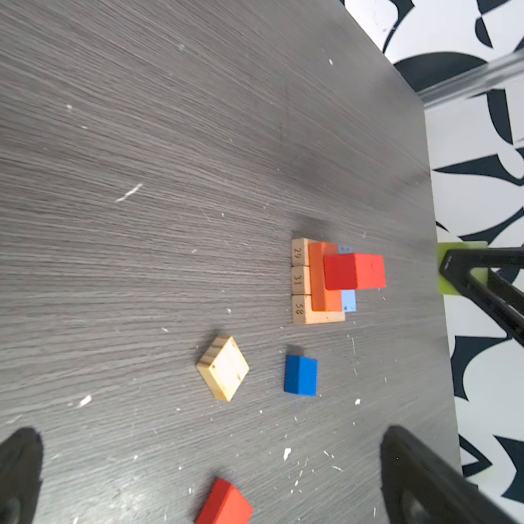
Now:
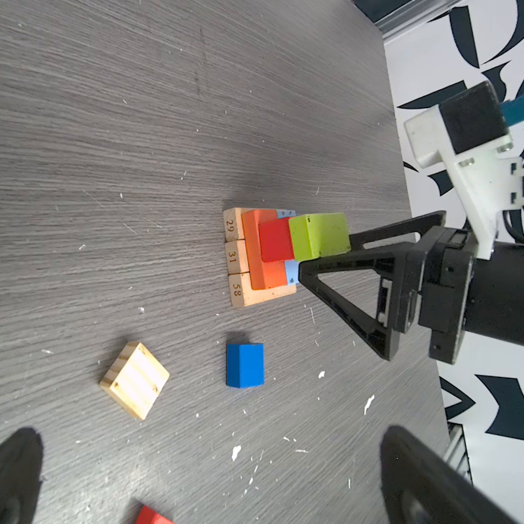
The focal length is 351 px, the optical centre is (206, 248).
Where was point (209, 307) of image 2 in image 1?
[276, 320]
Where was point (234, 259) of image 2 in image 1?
[299, 281]
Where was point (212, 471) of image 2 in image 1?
[268, 464]
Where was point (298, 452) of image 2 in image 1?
[335, 468]
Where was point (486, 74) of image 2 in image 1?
[519, 151]
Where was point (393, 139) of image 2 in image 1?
[428, 199]
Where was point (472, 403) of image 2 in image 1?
[489, 464]
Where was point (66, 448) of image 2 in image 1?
[170, 412]
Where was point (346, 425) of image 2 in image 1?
[375, 455]
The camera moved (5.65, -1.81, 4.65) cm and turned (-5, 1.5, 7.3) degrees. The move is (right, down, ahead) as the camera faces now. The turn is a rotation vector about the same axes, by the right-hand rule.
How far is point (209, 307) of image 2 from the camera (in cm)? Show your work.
Match in image 1: (276, 320)
Lens distortion: small
Corrected for the turn = (276, 320) rotated by (5, -1.5, -7.3) degrees = (272, 280)
Shift in x = 272 − 209 = 63 px
Pixels from centre = 272 − 206 = 66 px
Depth = (focal length × move right − pixels from centre × move ahead) / shift = (351 × 5.65 − 66 × 4.65) / 63 = (1983.15 − 306.9) / 63 = 1676.25 / 63 = 26.6 cm
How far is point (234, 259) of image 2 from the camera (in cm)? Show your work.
Match in image 1: (299, 281)
Lens distortion: small
Corrected for the turn = (299, 281) rotated by (5, -1.5, -7.3) degrees = (290, 239)
Shift in x = 290 − 234 = 56 px
Pixels from centre = 290 − 206 = 84 px
Depth = (focal length × move right − pixels from centre × move ahead) / shift = (351 × 5.65 − 84 × 4.65) / 56 = (1983.15 − 390.6) / 56 = 1592.55 / 56 = 28.4 cm
